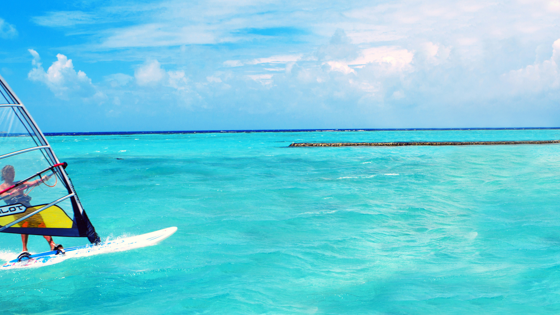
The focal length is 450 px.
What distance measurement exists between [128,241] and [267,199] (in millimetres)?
8502

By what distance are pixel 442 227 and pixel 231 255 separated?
6672mm

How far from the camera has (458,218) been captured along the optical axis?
14732 millimetres

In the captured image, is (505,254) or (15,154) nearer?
(15,154)

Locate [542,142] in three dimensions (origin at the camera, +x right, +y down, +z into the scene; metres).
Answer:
(45.31, -2.47, 80.34)

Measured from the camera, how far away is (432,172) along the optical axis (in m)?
30.2

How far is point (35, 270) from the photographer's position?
918cm

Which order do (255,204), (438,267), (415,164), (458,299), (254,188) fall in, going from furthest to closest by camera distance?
(415,164), (254,188), (255,204), (438,267), (458,299)

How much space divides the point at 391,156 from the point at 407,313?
43.4 metres

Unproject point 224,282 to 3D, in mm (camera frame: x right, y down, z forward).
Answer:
(-1078, 2425, 8588)

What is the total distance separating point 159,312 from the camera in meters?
7.07

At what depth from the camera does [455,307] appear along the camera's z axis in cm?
724

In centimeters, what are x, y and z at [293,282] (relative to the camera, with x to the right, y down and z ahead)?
(26, 242, 855)

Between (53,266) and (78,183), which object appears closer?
(53,266)

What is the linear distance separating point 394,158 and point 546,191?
26.0 metres

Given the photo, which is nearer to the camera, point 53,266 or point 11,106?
point 11,106

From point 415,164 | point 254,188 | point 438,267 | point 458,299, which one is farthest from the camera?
point 415,164

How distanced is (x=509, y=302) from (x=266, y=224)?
7628mm

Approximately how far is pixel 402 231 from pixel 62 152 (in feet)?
200

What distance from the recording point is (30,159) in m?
8.24

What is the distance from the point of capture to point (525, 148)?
63.2 m

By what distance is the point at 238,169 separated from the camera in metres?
33.7

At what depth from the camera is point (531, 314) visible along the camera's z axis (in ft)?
23.1
